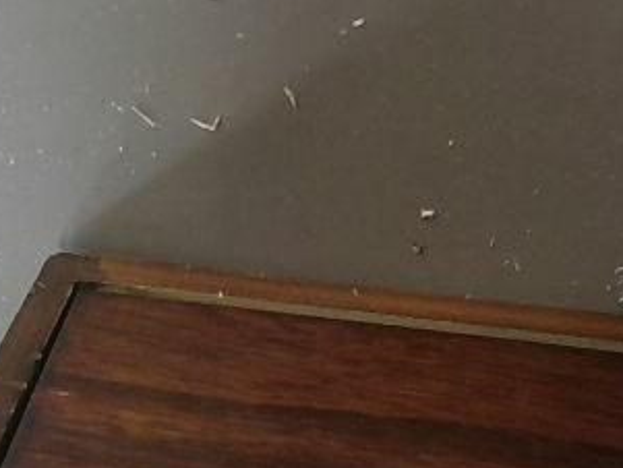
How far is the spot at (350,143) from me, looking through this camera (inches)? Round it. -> 11 inches
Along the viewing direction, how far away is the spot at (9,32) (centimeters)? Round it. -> 26 centimeters
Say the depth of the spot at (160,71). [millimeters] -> 261 millimeters
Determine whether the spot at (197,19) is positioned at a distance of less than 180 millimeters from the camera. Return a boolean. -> false
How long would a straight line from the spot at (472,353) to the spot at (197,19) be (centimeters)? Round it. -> 12 centimeters
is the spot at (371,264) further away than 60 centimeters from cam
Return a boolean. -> false
